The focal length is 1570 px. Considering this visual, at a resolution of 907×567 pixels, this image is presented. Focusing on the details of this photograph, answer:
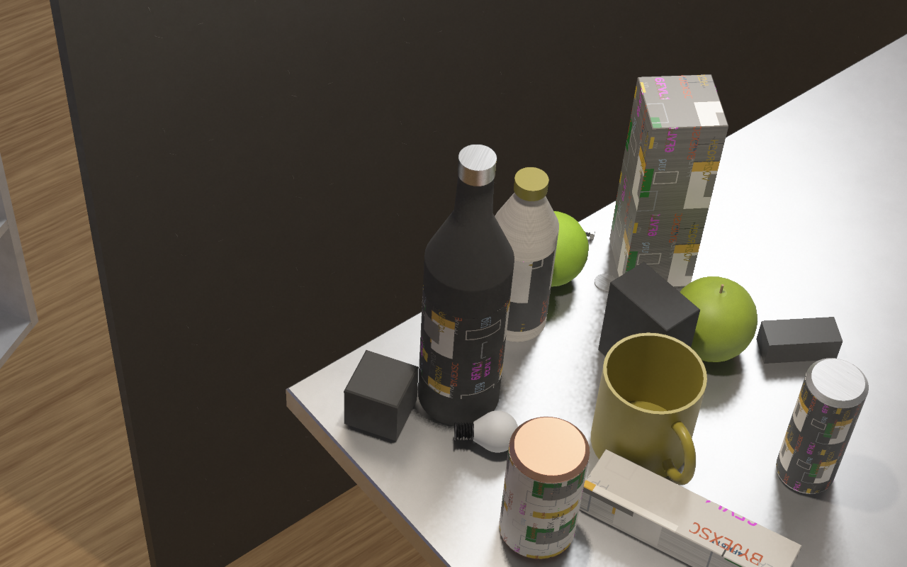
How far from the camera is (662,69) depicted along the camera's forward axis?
2.22 meters

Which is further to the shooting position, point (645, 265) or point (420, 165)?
point (420, 165)

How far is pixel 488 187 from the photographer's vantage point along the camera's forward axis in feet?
4.09

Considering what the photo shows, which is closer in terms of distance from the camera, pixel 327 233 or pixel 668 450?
pixel 668 450

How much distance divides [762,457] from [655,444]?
0.12m

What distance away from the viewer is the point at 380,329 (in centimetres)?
215.7

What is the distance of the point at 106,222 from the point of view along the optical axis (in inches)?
65.66

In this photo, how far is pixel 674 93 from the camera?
143.0 centimetres

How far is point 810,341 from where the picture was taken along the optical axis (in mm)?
1488

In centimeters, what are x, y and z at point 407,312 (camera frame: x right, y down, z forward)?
(-6.4, 4.1, 217.6)

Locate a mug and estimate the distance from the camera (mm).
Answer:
(652, 386), 1442 mm

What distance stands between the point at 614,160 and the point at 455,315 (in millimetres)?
1014

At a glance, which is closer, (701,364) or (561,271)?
(701,364)

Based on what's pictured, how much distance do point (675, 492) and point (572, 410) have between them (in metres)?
0.14

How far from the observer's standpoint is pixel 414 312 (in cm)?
218.7

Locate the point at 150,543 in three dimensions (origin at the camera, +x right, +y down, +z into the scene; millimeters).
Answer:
(-410, 352, 2127)

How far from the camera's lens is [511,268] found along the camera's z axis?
1.31 meters

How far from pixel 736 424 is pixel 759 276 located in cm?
19.3

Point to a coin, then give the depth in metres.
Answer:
(604,281), 1.561 metres
